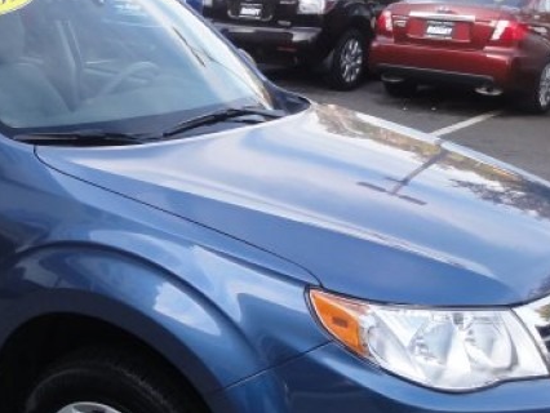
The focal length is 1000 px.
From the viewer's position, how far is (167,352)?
2.47m

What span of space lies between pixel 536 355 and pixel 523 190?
920mm

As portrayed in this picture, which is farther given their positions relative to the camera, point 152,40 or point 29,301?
point 152,40

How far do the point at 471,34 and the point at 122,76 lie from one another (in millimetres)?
7616

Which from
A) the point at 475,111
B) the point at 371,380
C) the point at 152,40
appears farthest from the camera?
the point at 475,111

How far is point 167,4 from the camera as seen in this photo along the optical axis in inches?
162

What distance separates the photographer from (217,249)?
2.50 metres

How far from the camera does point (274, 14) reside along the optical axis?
11.8 meters

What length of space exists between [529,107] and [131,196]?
8992 millimetres

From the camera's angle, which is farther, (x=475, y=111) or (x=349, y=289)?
(x=475, y=111)

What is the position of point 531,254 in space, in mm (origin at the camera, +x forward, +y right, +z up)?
(2840, 684, -132)

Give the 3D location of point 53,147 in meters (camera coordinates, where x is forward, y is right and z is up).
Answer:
(2.90, -0.65, 0.18)

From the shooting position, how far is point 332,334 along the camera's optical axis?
7.81 ft

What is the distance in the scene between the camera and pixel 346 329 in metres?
2.40

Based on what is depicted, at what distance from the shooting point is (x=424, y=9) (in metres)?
10.8

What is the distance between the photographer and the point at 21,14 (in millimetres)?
3370

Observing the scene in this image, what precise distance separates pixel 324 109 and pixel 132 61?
878 mm

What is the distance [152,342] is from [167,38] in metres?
1.67

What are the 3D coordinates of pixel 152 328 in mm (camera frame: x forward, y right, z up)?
(2476, -305, -306)

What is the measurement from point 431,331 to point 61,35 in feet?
5.67

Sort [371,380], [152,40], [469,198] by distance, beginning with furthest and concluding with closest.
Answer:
[152,40], [469,198], [371,380]

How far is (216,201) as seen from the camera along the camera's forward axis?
8.78ft

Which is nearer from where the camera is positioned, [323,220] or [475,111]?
[323,220]
